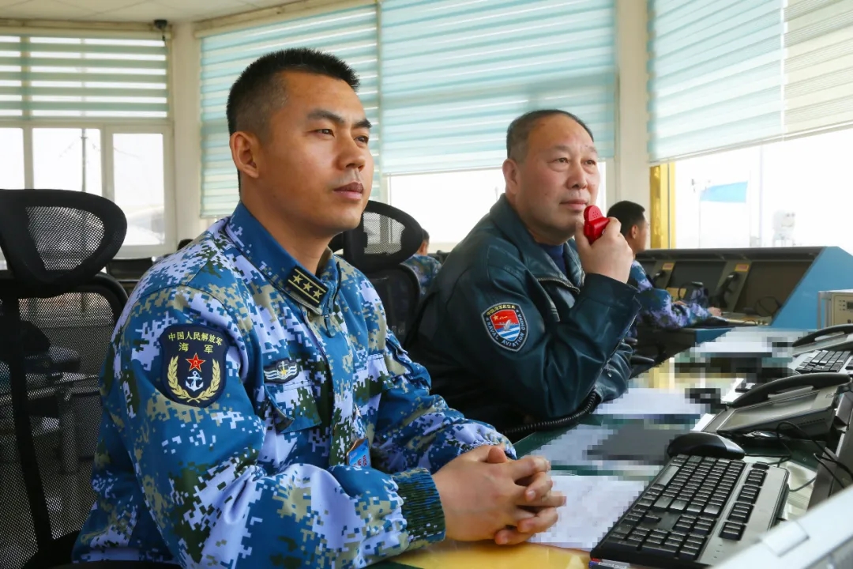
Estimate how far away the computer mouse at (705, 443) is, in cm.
107.7
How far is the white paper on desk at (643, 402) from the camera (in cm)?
149.5
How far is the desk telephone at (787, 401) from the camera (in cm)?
129.2
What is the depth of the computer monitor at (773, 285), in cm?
348.0
